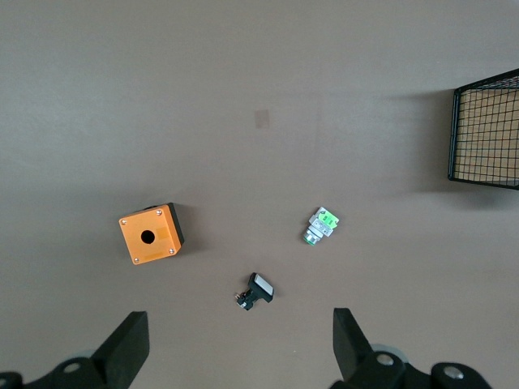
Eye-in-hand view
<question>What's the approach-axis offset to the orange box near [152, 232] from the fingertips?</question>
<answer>The orange box near [152, 232] is 331 mm ahead.</answer>
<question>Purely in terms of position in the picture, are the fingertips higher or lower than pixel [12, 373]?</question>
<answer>The fingertips are higher in the picture.</answer>
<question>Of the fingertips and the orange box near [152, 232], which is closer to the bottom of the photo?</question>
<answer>The fingertips are closer to the bottom edge than the orange box near [152, 232].</answer>
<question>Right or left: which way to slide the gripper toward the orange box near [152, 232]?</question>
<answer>From what I can see, left.</answer>
